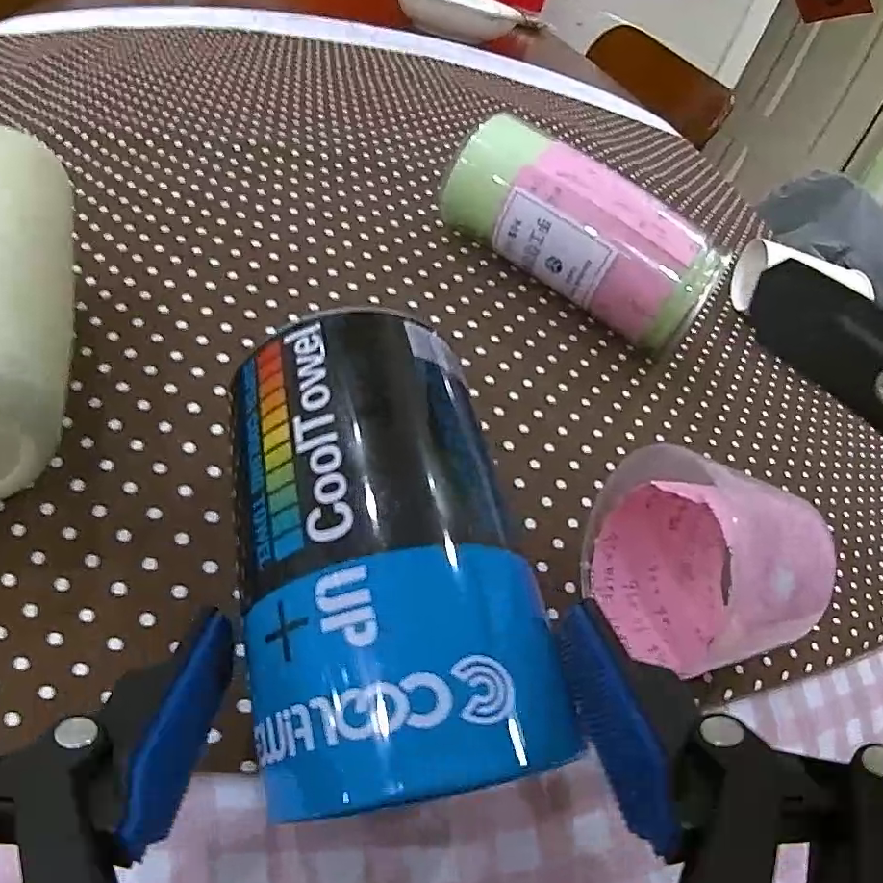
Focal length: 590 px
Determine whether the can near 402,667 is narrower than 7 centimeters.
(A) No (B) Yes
B
